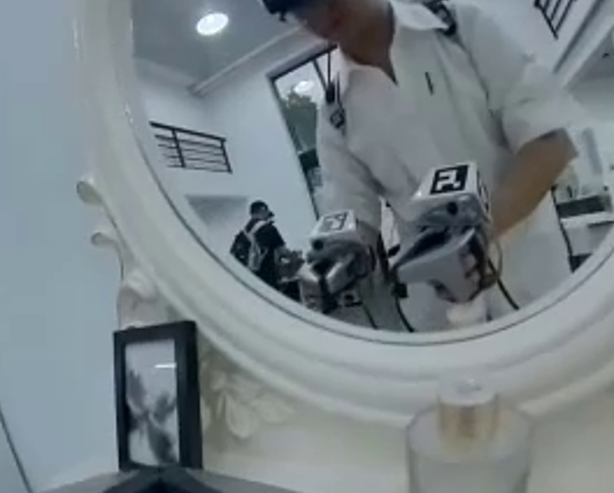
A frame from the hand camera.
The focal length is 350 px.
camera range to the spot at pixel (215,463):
297 millimeters
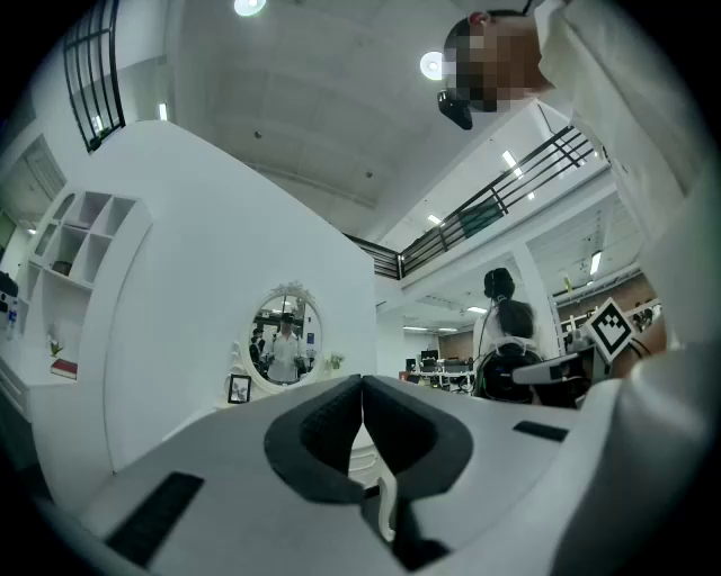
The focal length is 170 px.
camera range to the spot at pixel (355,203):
5048 millimeters
